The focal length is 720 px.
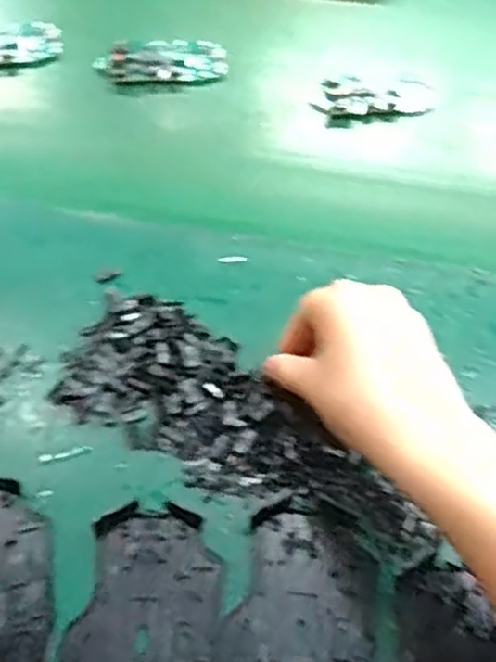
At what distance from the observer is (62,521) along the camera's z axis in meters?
0.392

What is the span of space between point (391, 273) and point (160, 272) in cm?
15.1

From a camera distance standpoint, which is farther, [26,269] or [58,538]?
[26,269]

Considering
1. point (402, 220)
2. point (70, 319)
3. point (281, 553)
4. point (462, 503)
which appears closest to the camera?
point (462, 503)

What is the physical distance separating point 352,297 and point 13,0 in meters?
0.447

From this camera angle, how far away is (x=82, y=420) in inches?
16.40

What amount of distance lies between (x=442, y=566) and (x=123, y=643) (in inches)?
6.52

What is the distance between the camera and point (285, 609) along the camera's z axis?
376mm

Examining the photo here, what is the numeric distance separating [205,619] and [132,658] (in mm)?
39

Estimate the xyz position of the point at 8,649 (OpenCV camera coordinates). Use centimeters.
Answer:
(-11.6, 15.4, 36.0)

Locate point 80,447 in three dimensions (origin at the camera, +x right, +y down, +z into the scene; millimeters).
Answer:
(-95, 65, 412)

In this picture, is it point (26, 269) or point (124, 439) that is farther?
point (26, 269)

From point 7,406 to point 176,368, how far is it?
0.327 ft

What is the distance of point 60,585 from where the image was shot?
1.235 ft

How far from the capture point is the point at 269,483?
40.0 cm

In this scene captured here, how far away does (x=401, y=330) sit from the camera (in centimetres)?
36.4

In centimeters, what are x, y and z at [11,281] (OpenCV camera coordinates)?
(-15.1, -3.2, 45.8)

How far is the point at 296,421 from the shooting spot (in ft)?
1.351

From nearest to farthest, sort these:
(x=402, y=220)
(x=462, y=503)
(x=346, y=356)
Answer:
(x=462, y=503) → (x=346, y=356) → (x=402, y=220)

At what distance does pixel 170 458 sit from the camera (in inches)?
16.11

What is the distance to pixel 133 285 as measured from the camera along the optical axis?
462mm

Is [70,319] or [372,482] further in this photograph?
[70,319]

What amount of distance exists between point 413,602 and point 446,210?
281 mm
